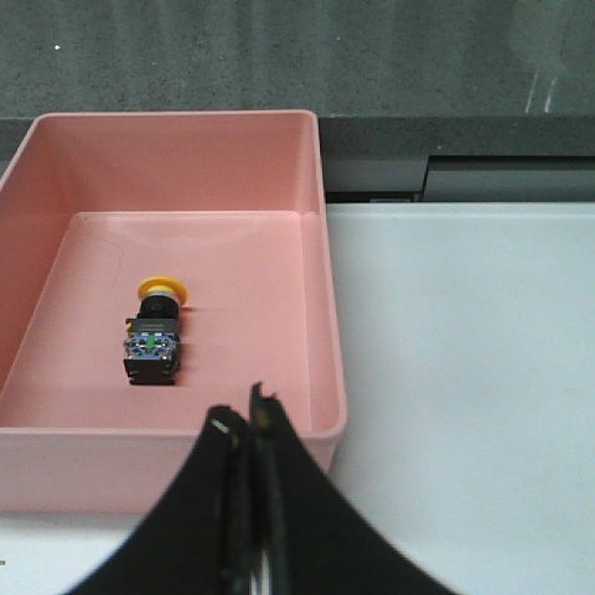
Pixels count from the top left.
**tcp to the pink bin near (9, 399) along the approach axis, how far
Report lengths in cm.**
Roughly 28 centimeters ahead of the tips.

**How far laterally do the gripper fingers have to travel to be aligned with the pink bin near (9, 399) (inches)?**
6 inches left or so.

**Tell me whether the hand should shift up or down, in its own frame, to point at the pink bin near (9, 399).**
It's down.

